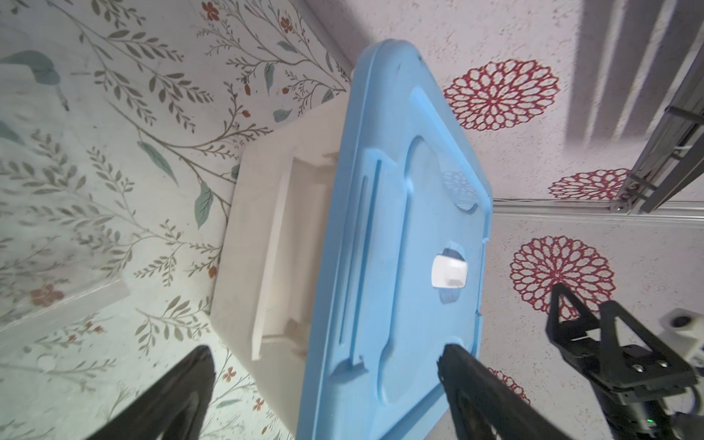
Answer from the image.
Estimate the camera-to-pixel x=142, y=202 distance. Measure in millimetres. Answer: 199
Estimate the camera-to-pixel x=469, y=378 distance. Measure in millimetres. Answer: 78
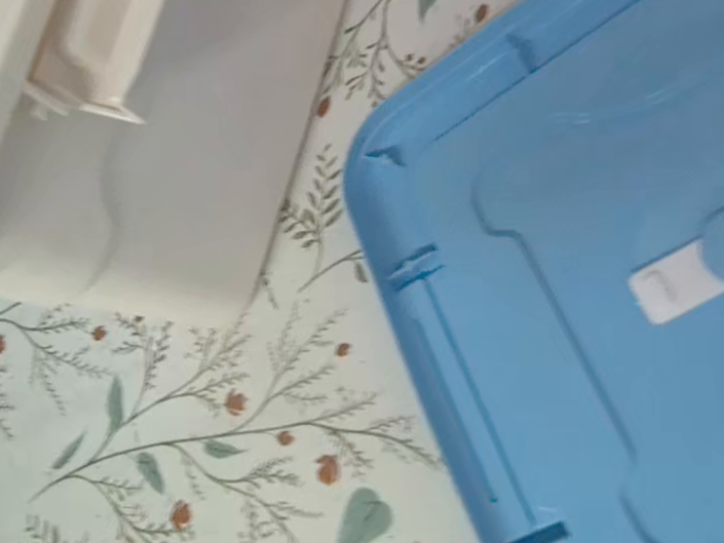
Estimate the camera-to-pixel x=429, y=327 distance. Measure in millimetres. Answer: 284
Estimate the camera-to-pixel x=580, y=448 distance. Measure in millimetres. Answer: 249
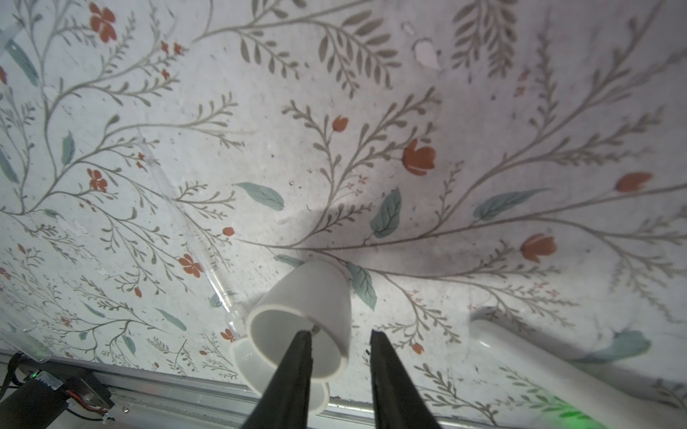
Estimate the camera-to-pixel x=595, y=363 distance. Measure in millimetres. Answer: 108
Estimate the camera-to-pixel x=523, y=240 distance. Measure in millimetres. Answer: 93
